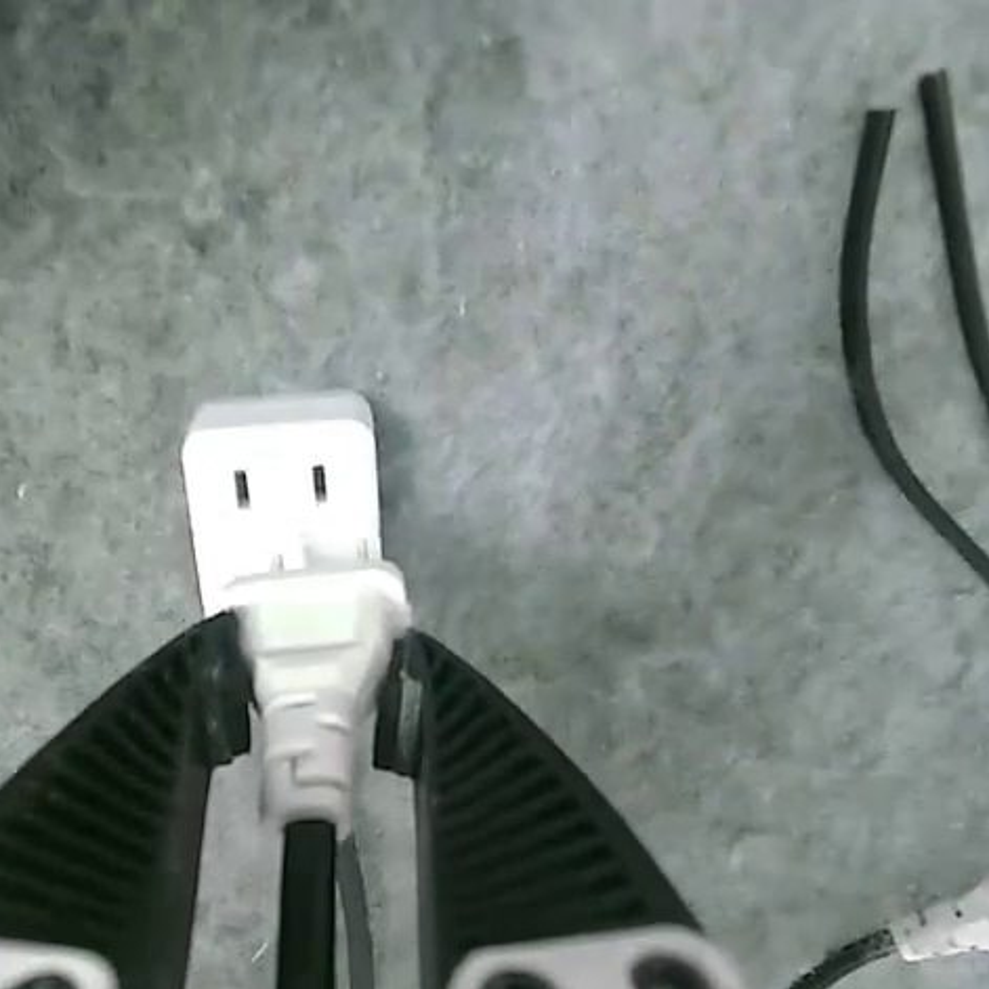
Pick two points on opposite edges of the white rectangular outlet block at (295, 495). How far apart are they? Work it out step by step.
Physical size ≈ 2.8 cm
Opposite edges: (190, 510), (376, 485)
Size in pixels = √((376 − 190)² + (510 − 485)²) = 188 px
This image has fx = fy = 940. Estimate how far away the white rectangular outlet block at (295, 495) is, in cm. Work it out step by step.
Distance from the camera = focal length × physical size / size in pixels = 940 × 2.8 / 188 = 14.0 cm
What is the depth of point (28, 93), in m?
0.141
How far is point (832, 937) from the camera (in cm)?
22.0
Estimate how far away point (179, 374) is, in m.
0.159
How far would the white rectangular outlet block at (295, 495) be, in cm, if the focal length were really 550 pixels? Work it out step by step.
Distance from the camera = focal length × physical size / size in pixels = 550 × 2.8 / 188 = 8.2 cm
